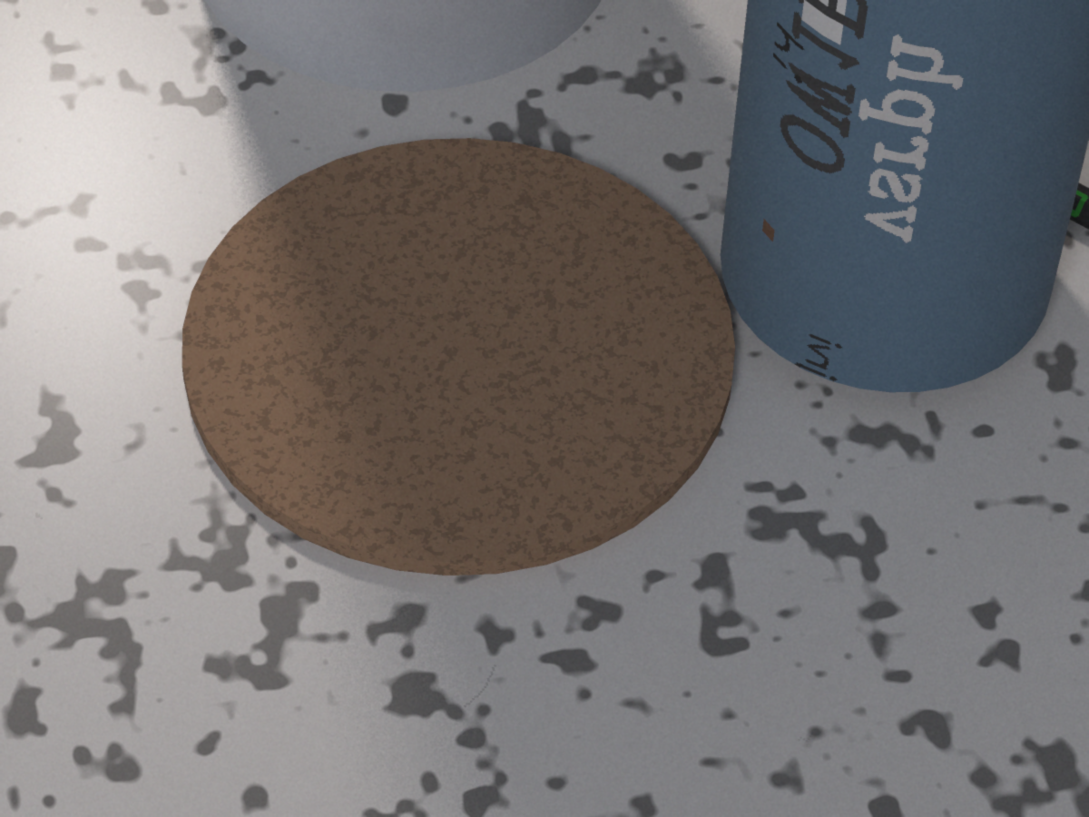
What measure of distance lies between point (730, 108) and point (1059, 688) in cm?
14.4

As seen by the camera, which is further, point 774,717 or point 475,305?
point 475,305

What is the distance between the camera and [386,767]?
0.483 metres

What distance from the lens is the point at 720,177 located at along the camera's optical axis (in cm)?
56.8

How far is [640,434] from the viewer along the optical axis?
523 mm

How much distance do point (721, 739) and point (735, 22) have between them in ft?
0.560

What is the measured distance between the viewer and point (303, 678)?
493mm

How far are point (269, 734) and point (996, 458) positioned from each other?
140 mm

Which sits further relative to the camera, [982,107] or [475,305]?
[475,305]

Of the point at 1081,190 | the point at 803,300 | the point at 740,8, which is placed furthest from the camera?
the point at 740,8

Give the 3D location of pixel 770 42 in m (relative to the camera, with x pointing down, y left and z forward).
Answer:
(-0.060, -0.037, 0.485)

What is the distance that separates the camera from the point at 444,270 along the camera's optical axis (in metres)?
0.546

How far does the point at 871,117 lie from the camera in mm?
477

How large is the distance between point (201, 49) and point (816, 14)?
16.2 cm

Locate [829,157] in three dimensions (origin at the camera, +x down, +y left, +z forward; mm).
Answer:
(-42, -47, 488)

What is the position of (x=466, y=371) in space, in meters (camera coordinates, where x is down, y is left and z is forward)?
(-0.007, 0.014, 0.531)

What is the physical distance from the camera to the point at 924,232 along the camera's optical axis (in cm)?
49.4

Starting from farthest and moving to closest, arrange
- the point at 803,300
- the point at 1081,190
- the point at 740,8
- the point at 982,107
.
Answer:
the point at 740,8, the point at 1081,190, the point at 803,300, the point at 982,107

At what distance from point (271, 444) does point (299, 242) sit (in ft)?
0.157

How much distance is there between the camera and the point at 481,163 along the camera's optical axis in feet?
1.847

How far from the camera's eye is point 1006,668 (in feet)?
1.635

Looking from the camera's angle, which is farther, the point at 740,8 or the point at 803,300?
the point at 740,8

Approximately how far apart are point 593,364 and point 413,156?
0.061 m
